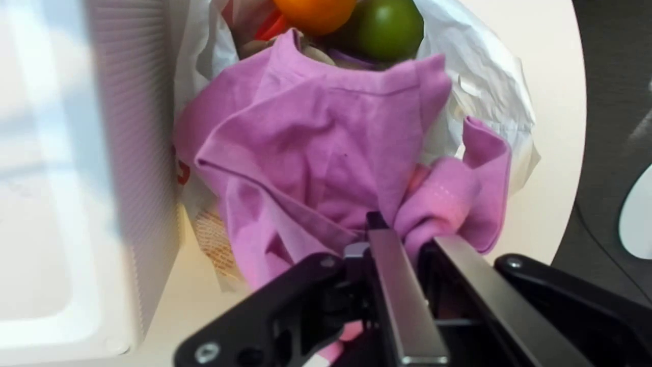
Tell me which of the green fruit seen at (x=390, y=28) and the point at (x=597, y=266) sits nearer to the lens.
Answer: The green fruit seen at (x=390, y=28), by the look of it.
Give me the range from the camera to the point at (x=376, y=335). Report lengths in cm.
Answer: It's about 9.0 centimeters away.
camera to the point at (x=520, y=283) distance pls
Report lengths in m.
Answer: 0.114 meters.
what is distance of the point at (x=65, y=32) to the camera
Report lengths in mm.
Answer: Approximately 203 millimeters.
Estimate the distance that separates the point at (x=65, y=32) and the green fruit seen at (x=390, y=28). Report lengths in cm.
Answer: The distance is about 24.0 centimeters.
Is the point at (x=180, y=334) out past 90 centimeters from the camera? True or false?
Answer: False
